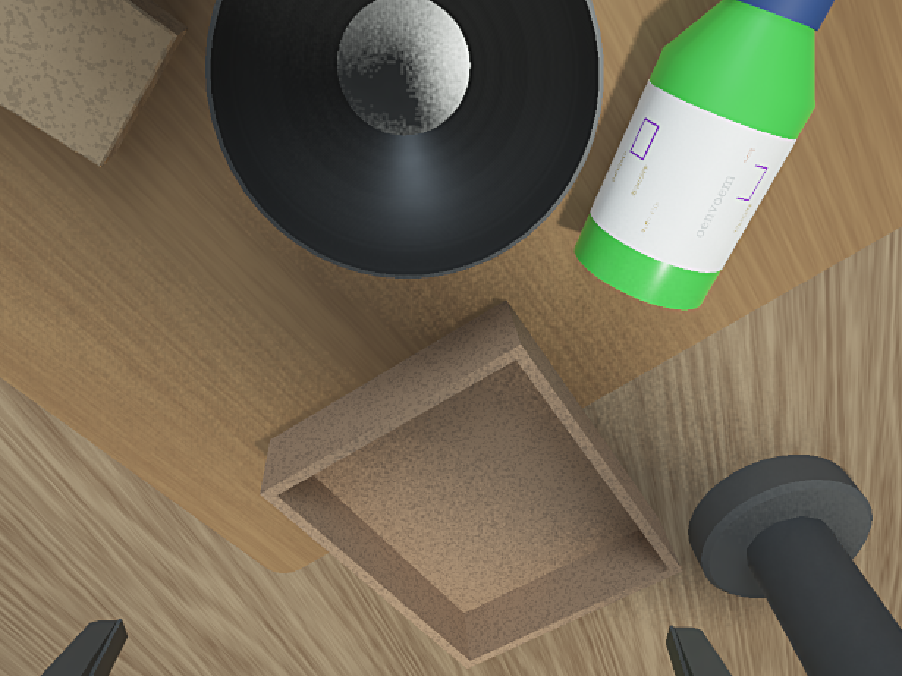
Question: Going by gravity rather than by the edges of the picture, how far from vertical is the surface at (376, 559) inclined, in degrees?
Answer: 0°

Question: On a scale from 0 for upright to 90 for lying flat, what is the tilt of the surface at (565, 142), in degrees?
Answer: 25°

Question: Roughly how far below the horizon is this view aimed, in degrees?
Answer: 57°

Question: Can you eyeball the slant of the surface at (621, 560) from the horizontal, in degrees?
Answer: 90°

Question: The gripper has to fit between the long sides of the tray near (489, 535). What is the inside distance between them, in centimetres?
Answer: 11.6 centimeters

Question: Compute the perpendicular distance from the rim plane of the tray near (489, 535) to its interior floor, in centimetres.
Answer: 2.9 centimeters

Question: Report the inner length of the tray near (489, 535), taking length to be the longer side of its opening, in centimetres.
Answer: 15.4 centimeters

